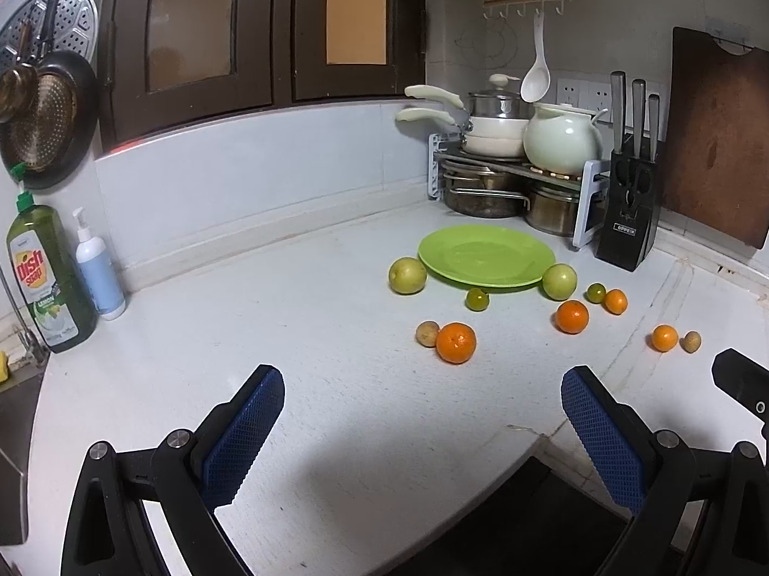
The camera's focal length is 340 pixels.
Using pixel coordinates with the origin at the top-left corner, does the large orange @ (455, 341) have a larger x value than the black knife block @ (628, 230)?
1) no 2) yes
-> 1) no
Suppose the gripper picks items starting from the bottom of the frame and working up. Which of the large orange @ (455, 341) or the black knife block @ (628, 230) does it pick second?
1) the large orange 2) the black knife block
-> 2) the black knife block
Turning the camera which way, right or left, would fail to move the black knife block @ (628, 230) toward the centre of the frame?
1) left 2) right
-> 1) left
